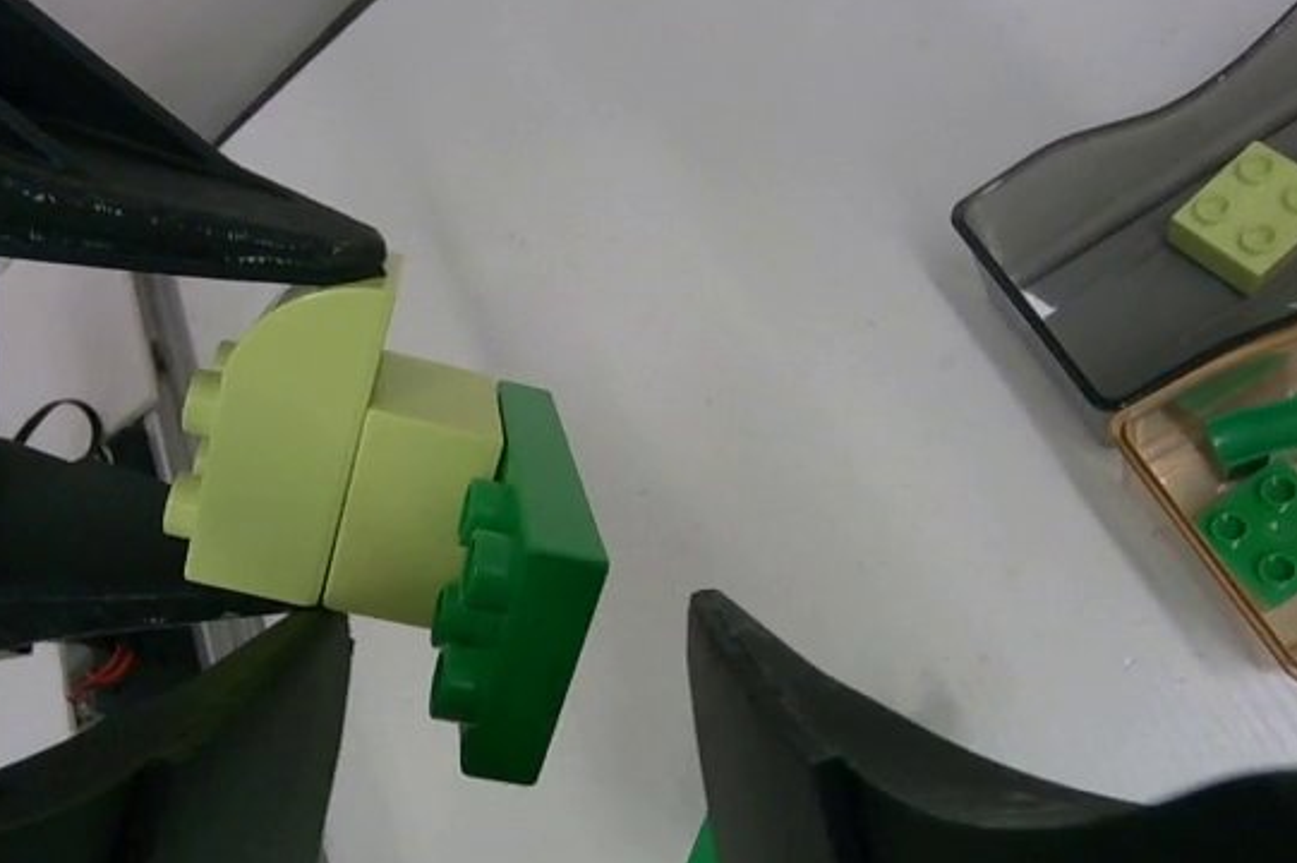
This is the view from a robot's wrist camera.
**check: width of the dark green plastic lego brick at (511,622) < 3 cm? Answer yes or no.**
Yes

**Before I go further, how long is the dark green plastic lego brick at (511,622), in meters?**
0.050 m

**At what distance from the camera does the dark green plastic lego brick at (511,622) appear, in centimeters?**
11.1 cm

